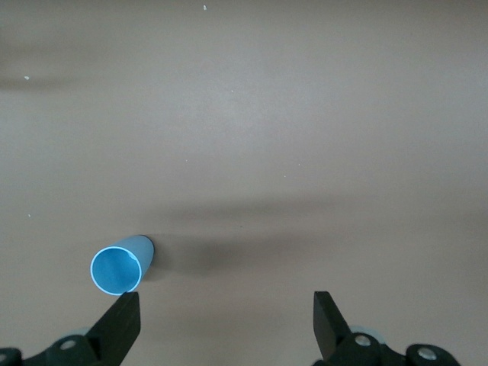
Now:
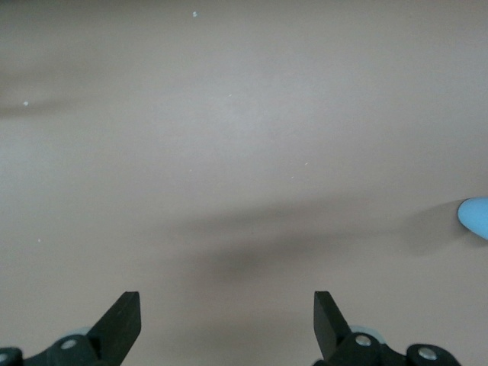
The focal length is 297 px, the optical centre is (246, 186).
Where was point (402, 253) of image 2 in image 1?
[382, 257]
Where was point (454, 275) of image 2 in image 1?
[427, 282]
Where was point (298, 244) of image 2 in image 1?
[284, 240]
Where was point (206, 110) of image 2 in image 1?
[207, 103]
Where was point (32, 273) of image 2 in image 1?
[20, 247]
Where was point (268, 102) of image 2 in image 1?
[269, 101]
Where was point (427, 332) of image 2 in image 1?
[397, 332]
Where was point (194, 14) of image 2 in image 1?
[204, 7]
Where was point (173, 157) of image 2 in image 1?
[171, 146]
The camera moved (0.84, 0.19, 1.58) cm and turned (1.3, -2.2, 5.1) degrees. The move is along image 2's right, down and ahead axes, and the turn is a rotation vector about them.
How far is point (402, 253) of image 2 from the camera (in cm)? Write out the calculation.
Match in image 1: (382, 257)
Lens distortion: small
Corrected for the turn = (382, 257) rotated by (-1.3, 2.2, -5.1) degrees = (403, 252)
Parallax in x = 403 − 402 = 1 px, too small to triangulate
Depth ≈ 53.5 cm
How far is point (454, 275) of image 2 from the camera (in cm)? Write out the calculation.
Match in image 1: (427, 282)
Lens distortion: small
Corrected for the turn = (427, 282) rotated by (-1.3, 2.2, -5.1) degrees = (453, 274)
Parallax in x = 453 − 454 = -1 px, too small to triangulate
Depth ≈ 54.0 cm
